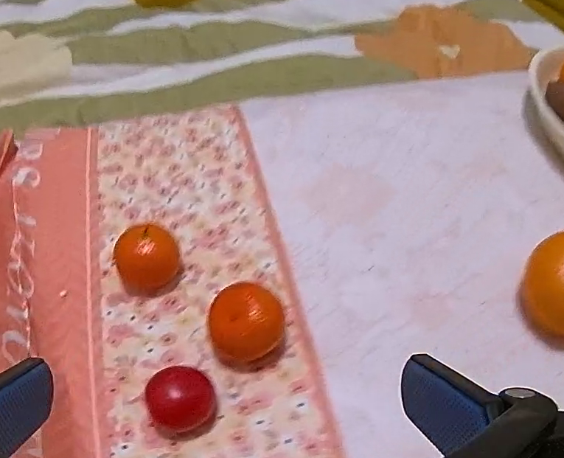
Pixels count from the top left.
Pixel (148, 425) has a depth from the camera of 24.8 centimetres.
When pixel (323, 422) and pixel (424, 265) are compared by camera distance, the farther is pixel (424, 265).
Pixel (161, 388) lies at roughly 23.6 centimetres from the camera.
